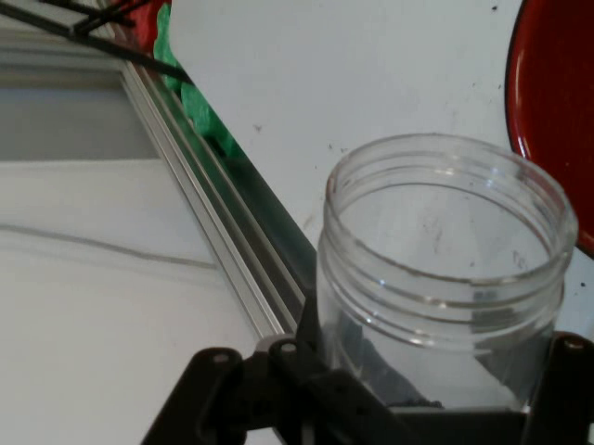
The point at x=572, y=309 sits 28.9 centimeters from the camera.
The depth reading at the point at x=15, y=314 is 61.2 centimeters.
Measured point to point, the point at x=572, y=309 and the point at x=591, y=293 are 1.5 centimeters apart.
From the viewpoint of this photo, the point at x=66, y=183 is 79.5 centimeters away.
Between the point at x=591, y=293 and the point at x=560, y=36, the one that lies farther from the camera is the point at x=591, y=293.
